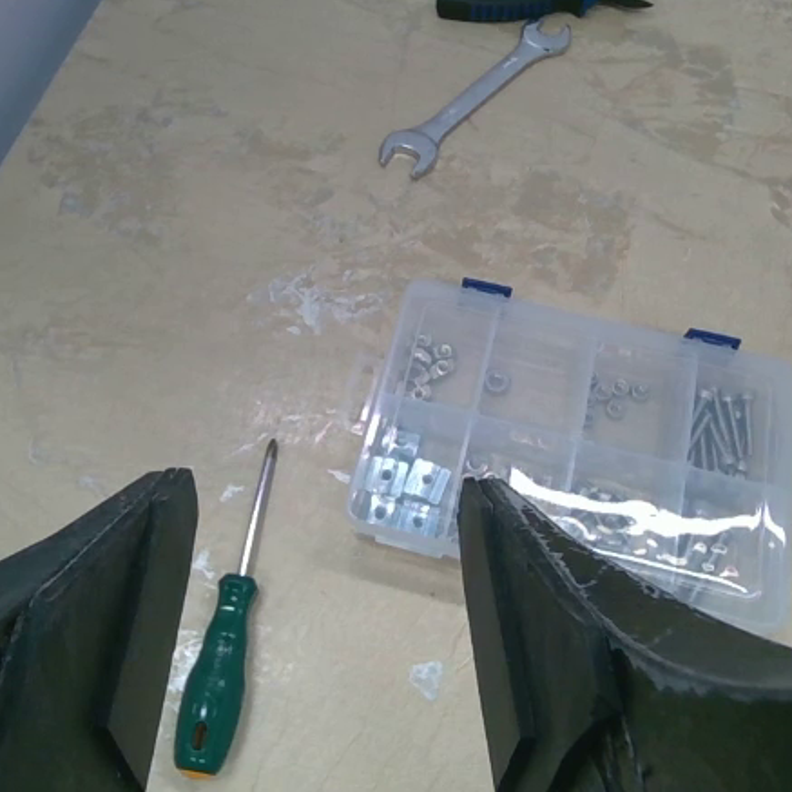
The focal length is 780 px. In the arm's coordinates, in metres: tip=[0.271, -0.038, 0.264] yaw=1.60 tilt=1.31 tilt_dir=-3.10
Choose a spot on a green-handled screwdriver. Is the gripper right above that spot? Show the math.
Green-handled screwdriver: pixel (212, 687)
Where the gripper would land: (356, 652)
Offset right in the image ≈ -0.064 m
Offset up in the image ≈ -0.018 m
Image right, in the arm's axes = (cos(yaw), sin(yaw)) = (cos(1.60), sin(1.60)) = (-0.029, 1.000)
Image up, in the arm's axes = (-sin(yaw), cos(yaw)) = (-1.000, -0.029)
Move = offset right · image right + offset up · image up = -0.064 · (-0.029, 1.000) + (-0.018) · (-1.000, -0.029) = (0.020, -0.063) m
Goal = tip + move = (0.271, -0.038) + (0.020, -0.063) = (0.291, -0.101) m
Length of the move = √(0.020² + (-0.063)²) = 0.066 m
Lined up (within 0.02 m)? 0.066 ≥ 0.02, so no
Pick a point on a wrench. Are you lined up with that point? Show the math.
Wrench: pixel (415, 140)
Where the gripper would land: (356, 652)
Offset right in the image ≈ 0.035 m
Offset up in the image ≈ 0.305 m
Image right, in the arm's axes = (cos(yaw), sin(yaw)) = (cos(1.60), sin(1.60)) = (-0.029, 1.000)
Image up, in the arm's axes = (-sin(yaw), cos(yaw)) = (-1.000, -0.029)
Move = offset right · image right + offset up · image up = 0.035 · (-0.029, 1.000) + 0.305 · (-1.000, -0.029) = (-0.306, 0.026) m
Goal = tip + move = (0.271, -0.038) + (-0.306, 0.026) = (-0.035, -0.012) m
Length of the move = √((-0.306)² + 0.026²) = 0.307 m
Lined up (within 0.02 m)? 0.307 ≥ 0.02, so no
